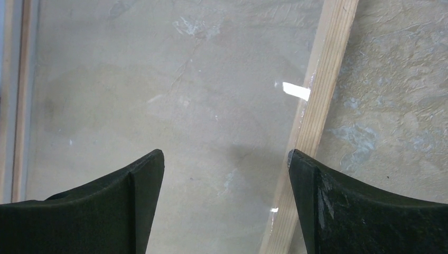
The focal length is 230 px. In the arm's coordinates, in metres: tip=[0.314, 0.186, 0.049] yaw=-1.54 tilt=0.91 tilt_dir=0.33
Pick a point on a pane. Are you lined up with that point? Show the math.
Pane: at (160, 71)
Going straight down, the gripper lands at: (243, 147)
Error right in the image: about -0.076 m
Error up in the image: about 0.066 m
Image right, in the arm's axes = (cos(yaw), sin(yaw)) = (cos(-1.54), sin(-1.54)) = (0.031, -1.000)
Image up, in the arm's axes = (-sin(yaw), cos(yaw)) = (1.000, 0.031)
Move = error right * image right + error up * image up = -0.076 * (0.031, -1.000) + 0.066 * (1.000, 0.031) = (0.064, 0.078) m
Target = tip + move = (0.314, 0.186) + (0.064, 0.078) = (0.378, 0.264) m
Distance to move = sqrt(0.064^2 + 0.078^2) = 0.101 m
Lined up (within 0.02 m)? 0.101 >= 0.02, so no
